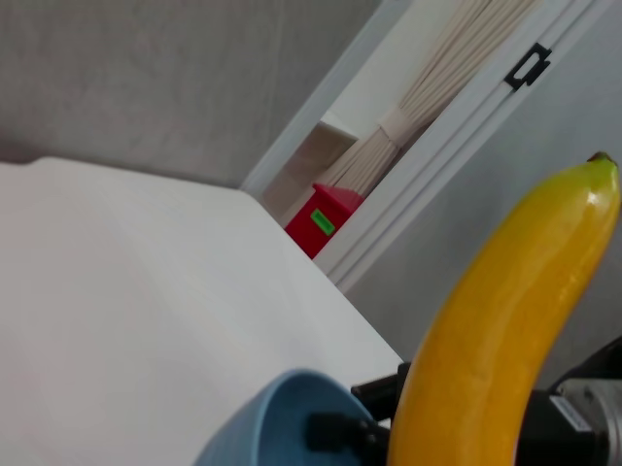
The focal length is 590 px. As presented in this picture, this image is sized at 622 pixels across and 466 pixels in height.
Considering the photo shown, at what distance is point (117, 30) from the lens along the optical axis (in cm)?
47.3

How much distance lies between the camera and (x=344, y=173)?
2091 millimetres

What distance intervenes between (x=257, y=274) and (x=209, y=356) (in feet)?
0.60

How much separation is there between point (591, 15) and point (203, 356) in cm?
134.0

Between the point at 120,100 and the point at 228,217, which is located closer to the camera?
the point at 120,100

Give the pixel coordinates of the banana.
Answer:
[486, 330]

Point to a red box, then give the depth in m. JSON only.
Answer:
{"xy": [327, 217], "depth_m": 1.782}

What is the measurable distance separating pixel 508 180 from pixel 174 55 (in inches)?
46.76

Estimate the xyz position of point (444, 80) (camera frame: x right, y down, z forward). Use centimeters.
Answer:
(43.9, -48.8, 186.5)

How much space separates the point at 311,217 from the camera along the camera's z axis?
71.38 inches

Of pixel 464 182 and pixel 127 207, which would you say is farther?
pixel 464 182

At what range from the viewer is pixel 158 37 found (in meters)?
0.50

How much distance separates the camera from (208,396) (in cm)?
41.7

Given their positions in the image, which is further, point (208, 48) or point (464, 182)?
point (464, 182)

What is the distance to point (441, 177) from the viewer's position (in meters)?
1.51

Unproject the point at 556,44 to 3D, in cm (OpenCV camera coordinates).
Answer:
(59.6, -45.4, 141.5)

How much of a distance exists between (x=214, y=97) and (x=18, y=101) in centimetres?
19.3

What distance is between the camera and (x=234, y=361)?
0.47 metres

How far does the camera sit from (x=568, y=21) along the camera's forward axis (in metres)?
1.40
